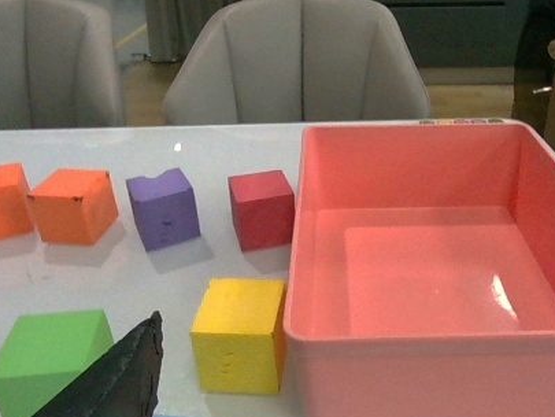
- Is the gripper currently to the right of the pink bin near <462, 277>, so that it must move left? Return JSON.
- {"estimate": false}
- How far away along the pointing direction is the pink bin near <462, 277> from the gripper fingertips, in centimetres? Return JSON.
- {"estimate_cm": 34.6}
